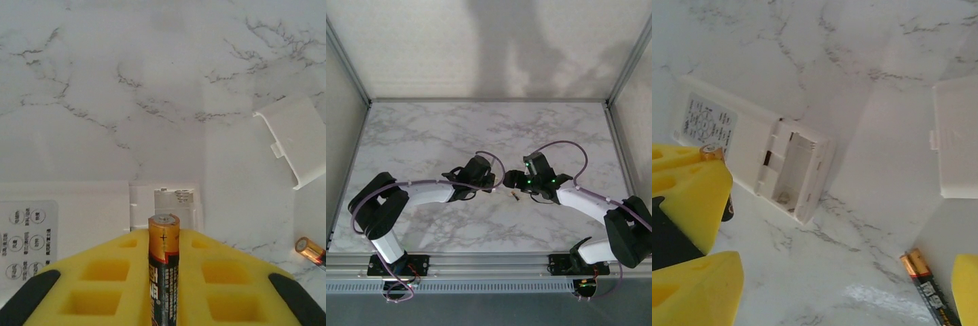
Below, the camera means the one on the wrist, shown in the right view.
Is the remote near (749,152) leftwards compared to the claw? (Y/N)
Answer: Y
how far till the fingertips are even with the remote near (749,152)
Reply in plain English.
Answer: The fingertips would draw level with the remote near (749,152) after a forward move of 10.1 cm.
